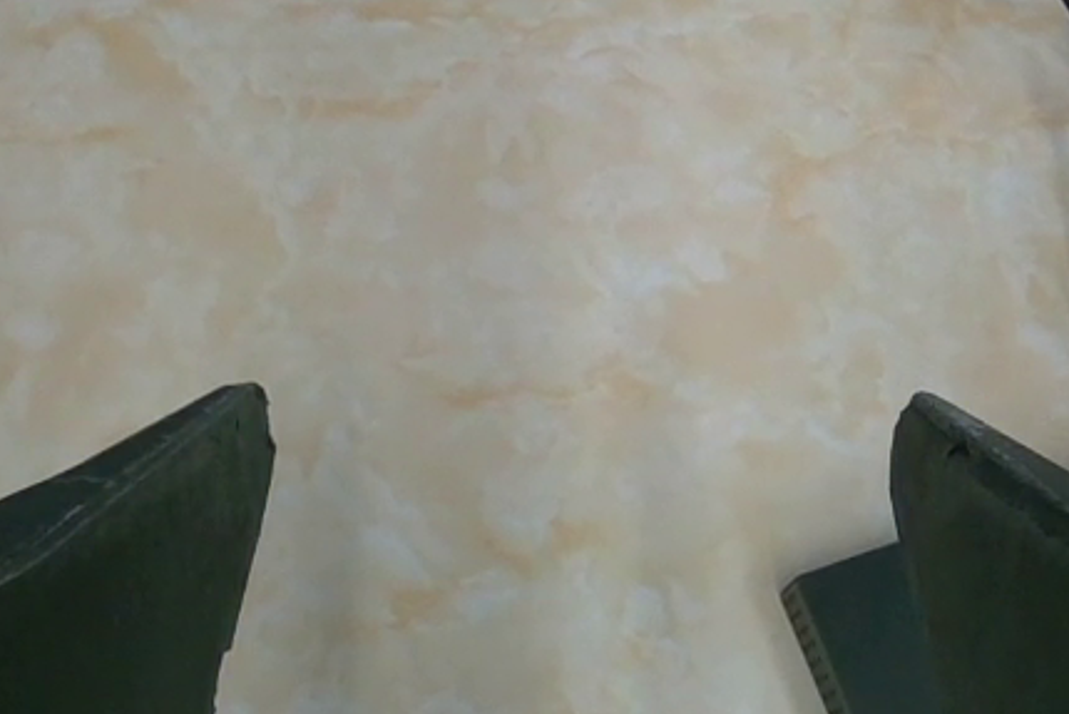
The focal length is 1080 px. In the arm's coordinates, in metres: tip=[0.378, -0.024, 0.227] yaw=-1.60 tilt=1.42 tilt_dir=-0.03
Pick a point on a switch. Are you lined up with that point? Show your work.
Switch: pixel (853, 643)
Going straight down, the gripper lands at: (538, 705)
Offset right in the picture ~ 0.092 m
Offset up in the picture ~ 0.014 m
Picture right, in the arm's axes = (cos(yaw), sin(yaw)) = (cos(-1.60), sin(-1.60)) = (-0.029, -1.000)
Picture up, in the arm's axes = (-sin(yaw), cos(yaw)) = (1.000, -0.029)
Move = offset right * picture right + offset up * picture up = 0.092 * (-0.029, -1.000) + 0.014 * (1.000, -0.029) = (0.011, -0.092) m
Target = tip + move = (0.378, -0.024) + (0.011, -0.092) = (0.389, -0.116) m
Distance to move = sqrt(0.011**2 + (-0.092)**2) = 0.093 m
Lined up (within 0.02 m)? 0.093 >= 0.02, so no
